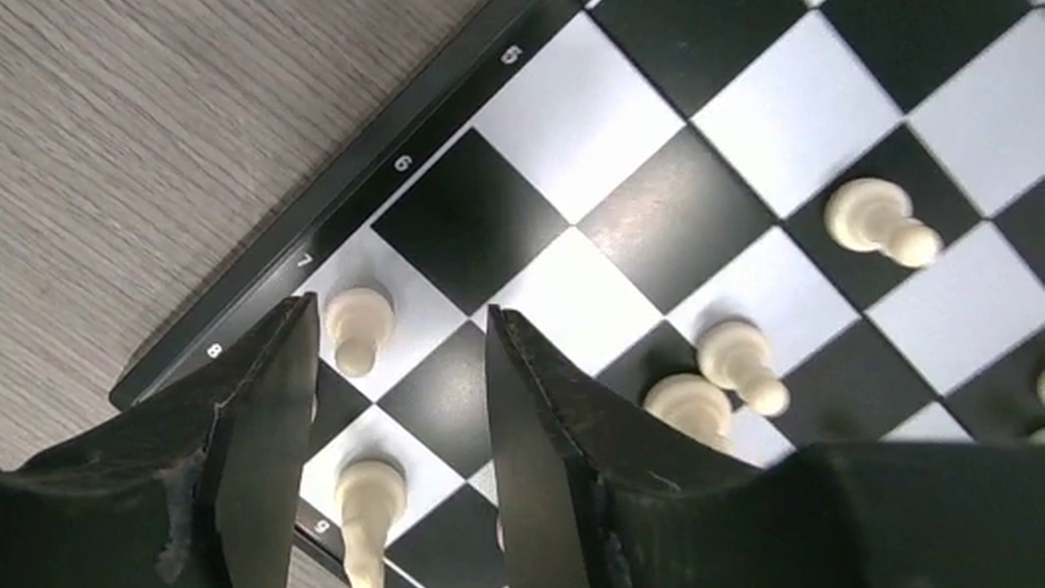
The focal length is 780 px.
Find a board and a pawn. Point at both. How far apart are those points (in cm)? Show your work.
Board: at (791, 4), depth ≈ 15.3 cm
Pawn: at (871, 211), depth ≈ 15.8 cm
Difference across the image ≈ 4.5 cm
Depth difference = 15.8 − 15.3 = 0.5 cm
Straight-line distance = √(difference across the image² + depth difference²) = √(4.5² + 0.5²) = 4.5 cm
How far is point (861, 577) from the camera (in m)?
0.034
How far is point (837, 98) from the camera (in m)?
0.158
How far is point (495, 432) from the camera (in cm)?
13.5
